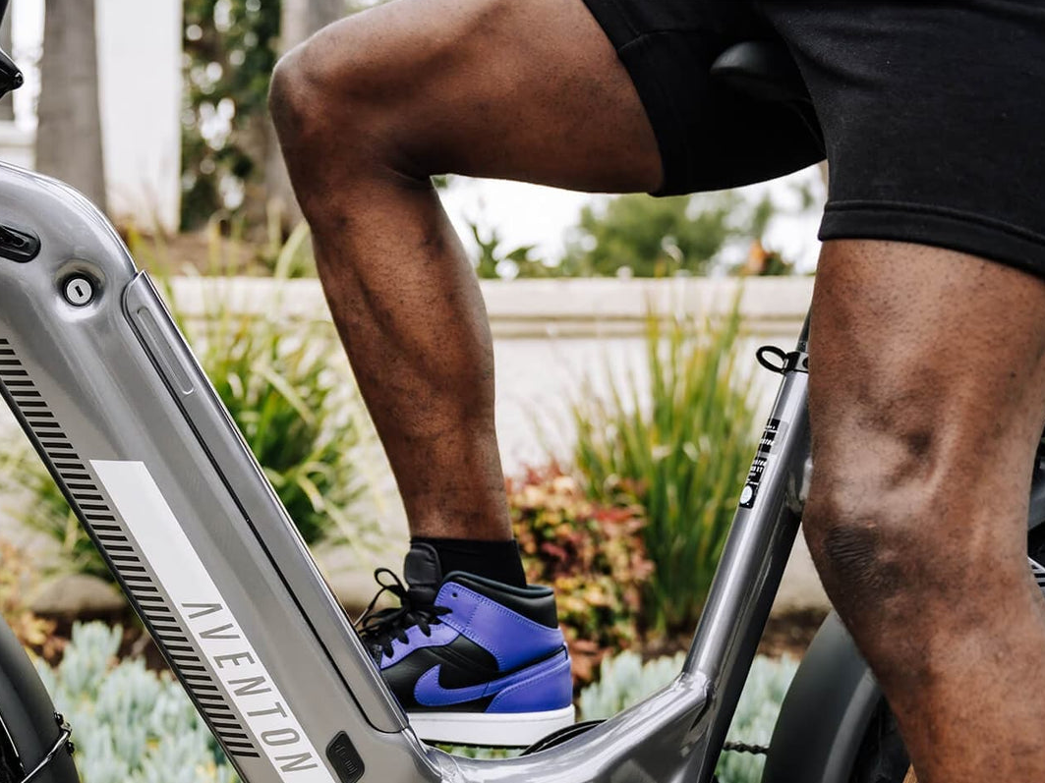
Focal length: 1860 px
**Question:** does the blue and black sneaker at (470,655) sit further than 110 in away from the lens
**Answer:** No.

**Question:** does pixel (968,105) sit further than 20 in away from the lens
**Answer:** Yes.

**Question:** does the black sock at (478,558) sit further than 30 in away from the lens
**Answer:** Yes.

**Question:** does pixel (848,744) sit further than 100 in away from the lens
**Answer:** No.

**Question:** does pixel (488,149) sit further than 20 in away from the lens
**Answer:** Yes.

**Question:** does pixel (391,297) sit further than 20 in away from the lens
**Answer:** Yes.

